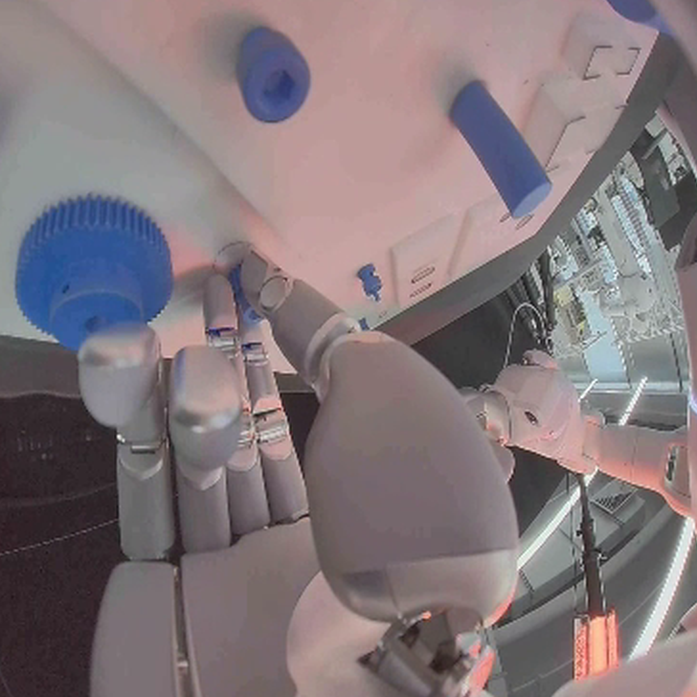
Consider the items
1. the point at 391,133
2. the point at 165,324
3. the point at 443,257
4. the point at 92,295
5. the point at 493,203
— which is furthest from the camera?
the point at 443,257

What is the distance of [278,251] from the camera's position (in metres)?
0.12

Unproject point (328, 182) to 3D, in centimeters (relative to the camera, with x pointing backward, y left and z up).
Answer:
(-8.6, 0.6, 4.7)

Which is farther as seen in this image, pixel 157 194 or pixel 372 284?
pixel 372 284

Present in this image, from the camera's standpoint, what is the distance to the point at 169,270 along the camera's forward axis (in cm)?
8.4

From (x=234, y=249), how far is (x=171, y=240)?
30mm

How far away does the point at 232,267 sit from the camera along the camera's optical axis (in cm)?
11.6

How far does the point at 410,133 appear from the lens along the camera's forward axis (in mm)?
80

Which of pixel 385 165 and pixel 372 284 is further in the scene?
pixel 372 284

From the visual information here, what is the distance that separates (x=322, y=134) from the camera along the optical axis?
0.07 metres

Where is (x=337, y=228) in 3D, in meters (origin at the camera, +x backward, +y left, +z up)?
(-0.111, 0.004, 0.043)

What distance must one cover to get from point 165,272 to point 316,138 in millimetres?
68

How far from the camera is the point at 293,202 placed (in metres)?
0.09

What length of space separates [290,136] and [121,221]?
5.6 centimetres

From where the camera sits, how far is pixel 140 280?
0.07 meters

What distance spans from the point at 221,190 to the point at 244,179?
0.02 meters

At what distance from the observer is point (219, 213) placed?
0.09 m

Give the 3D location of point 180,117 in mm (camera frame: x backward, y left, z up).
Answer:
(-43, 37, 44)

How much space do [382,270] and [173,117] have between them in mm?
175

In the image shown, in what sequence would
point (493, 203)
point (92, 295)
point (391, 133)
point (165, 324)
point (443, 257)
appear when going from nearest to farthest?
point (92, 295) → point (391, 133) → point (165, 324) → point (493, 203) → point (443, 257)

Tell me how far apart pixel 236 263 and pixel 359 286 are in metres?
0.11

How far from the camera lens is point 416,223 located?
163 millimetres

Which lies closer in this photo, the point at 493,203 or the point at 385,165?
the point at 385,165
